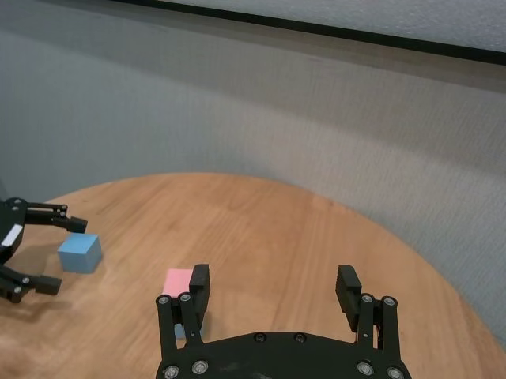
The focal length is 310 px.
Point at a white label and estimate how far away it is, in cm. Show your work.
Location: (16, 229)
Opposite edges: (5, 245), (19, 225)
Size in the image = √((19 − 5)² + (245 − 225)²) = 24 px
Real size ≈ 2.3 cm
Distance = focal length × real size ÷ size in the image = 310 × 2.3 ÷ 24 = 29.7 cm
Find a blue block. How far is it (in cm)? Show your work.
Location: (80, 253)
Opposite edges: (79, 234), (79, 272)
Size in the image = 272 − 234 = 38 px
Real size ≈ 4.1 cm
Distance = focal length × real size ÷ size in the image = 310 × 4.1 ÷ 38 = 33.4 cm
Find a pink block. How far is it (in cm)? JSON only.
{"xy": [178, 278], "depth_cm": 26.7}
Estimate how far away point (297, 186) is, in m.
0.535
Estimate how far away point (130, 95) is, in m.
0.678
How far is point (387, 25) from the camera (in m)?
0.355
